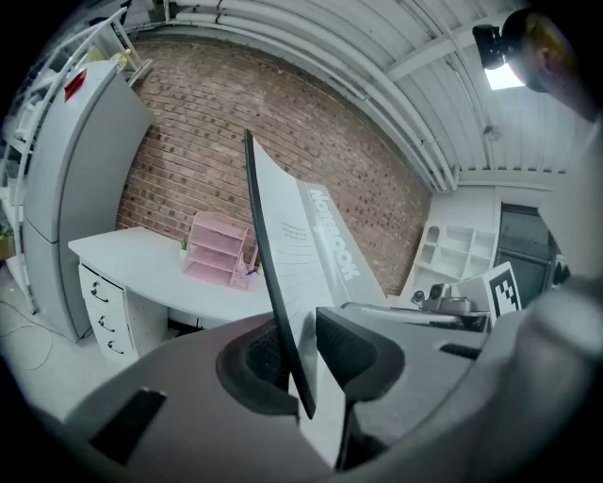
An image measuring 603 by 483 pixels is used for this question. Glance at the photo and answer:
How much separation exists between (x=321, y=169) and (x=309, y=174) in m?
0.12

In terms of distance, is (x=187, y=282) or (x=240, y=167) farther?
(x=240, y=167)

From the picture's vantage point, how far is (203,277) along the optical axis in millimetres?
557

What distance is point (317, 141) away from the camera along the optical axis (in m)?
1.01

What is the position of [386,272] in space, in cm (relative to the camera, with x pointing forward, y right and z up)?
(164.2, 107.5, -42.1)

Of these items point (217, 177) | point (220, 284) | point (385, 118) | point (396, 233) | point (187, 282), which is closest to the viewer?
point (187, 282)

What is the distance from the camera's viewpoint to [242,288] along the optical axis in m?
0.62

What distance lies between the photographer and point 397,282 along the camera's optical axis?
180.6 centimetres

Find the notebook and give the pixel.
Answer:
(302, 255)

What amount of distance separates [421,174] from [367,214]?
4.584ft

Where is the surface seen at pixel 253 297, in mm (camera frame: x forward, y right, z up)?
(613, -227, -271)

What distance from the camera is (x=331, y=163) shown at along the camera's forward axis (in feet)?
3.59

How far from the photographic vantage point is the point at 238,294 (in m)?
0.58

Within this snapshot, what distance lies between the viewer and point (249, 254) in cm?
98.8

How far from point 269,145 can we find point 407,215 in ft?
5.95

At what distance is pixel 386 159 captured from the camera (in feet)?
4.36

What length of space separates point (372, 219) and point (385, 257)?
54.9cm

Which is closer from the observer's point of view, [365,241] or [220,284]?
[220,284]
